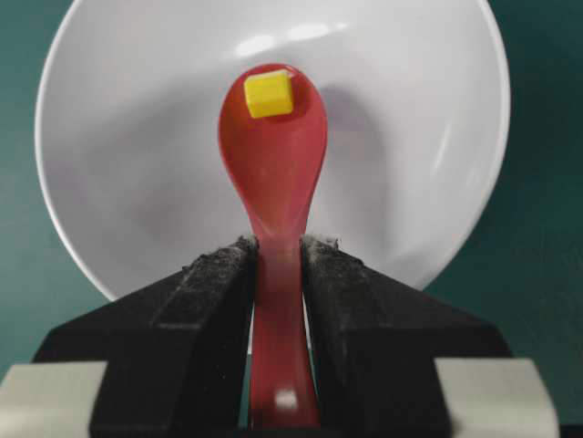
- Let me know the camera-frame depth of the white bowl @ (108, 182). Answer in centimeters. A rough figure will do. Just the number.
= 21
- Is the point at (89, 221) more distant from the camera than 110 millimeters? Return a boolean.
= True
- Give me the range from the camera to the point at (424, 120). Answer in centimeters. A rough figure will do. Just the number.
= 22
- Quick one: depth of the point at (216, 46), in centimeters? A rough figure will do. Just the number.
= 24
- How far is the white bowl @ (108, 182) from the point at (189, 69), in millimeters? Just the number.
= 60
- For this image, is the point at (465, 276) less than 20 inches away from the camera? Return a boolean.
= True
